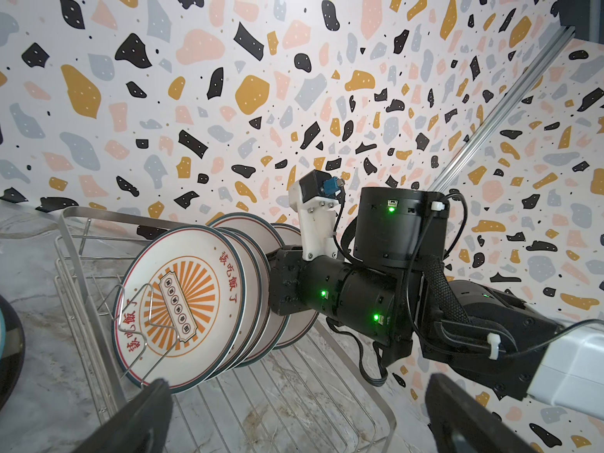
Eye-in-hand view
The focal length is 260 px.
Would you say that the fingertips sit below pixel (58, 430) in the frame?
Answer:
No
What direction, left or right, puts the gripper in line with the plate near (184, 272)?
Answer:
Left
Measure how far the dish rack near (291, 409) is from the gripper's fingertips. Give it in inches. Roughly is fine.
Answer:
About 15 inches
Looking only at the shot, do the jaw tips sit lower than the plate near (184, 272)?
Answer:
Yes
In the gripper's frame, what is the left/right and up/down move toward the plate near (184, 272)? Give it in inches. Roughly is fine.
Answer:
Left: 5 inches, then down: 3 inches
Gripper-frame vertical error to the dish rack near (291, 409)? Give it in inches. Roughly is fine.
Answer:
Down: 12 inches
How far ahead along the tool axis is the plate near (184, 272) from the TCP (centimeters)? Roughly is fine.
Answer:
About 21 centimeters
